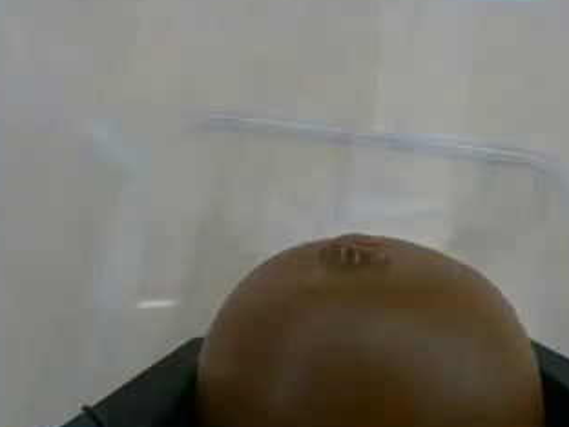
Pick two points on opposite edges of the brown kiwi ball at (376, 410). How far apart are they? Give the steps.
Physical size: about 4.6 cm
Endpoints: (199, 410), (542, 410)
Size in pixels = 542 - 199 = 343 px
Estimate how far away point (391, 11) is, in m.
0.16
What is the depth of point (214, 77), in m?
0.16
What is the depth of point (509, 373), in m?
0.08
